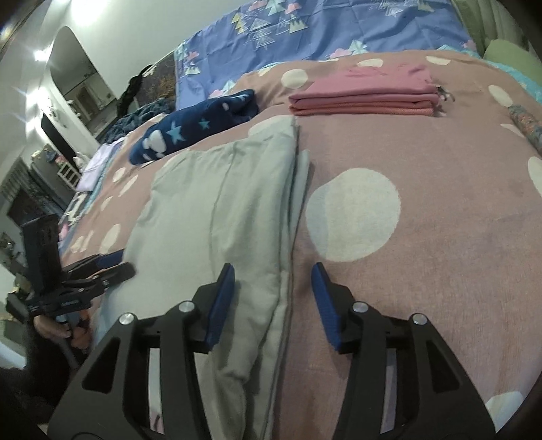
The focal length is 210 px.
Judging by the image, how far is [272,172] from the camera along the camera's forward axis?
6.03 inches

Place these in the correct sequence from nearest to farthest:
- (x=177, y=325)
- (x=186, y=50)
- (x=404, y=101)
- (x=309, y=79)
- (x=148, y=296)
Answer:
(x=177, y=325) < (x=148, y=296) < (x=404, y=101) < (x=309, y=79) < (x=186, y=50)

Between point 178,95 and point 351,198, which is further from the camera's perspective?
point 178,95

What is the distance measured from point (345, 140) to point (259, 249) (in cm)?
13.0

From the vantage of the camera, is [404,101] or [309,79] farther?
[309,79]

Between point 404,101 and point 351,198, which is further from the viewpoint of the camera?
point 404,101

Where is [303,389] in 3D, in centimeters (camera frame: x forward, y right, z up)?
(7.9, 1.6, -9.1)

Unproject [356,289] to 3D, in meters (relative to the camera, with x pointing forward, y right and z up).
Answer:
(0.101, 0.046, -0.040)

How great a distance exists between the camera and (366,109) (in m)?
0.20

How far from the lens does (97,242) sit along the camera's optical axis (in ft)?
1.09

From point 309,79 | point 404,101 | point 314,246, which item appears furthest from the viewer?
point 309,79

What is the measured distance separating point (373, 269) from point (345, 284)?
18mm

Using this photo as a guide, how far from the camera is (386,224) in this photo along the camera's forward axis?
11.4 centimetres

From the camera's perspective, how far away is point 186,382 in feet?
0.13

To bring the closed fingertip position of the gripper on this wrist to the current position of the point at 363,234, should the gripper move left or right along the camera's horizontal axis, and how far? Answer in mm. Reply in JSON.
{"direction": "right", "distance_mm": 54}

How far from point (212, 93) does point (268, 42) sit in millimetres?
365

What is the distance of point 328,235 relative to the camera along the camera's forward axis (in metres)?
0.13

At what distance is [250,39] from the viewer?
700 mm

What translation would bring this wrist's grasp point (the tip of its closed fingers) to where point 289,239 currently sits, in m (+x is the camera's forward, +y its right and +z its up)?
(0.004, 0.010, 0.021)

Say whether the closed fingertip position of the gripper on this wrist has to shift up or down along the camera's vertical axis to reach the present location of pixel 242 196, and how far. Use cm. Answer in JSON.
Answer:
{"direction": "up", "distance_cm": 5.1}

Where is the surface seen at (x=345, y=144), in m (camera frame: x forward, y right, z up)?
(0.174, 0.066, 0.064)

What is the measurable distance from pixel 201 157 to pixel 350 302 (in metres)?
0.23

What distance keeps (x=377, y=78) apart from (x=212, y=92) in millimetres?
862

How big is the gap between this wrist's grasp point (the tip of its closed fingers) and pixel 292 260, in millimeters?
14

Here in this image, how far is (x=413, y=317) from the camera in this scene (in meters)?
0.06

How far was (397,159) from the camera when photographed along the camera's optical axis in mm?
138

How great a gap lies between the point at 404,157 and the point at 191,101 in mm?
1028
